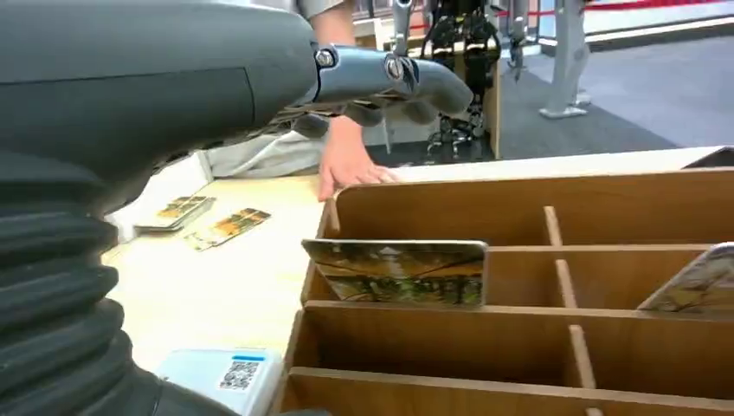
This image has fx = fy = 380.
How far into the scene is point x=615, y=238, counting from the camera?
It's 5.1 in away.
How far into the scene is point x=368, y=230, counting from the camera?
It's 6.0 in away.
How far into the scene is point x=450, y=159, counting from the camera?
It's 75.4 in away.
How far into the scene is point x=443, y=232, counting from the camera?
It's 5.7 in away.
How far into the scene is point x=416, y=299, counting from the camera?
It's 4.4 in away.
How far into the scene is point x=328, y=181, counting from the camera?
It's 17.1 in away.
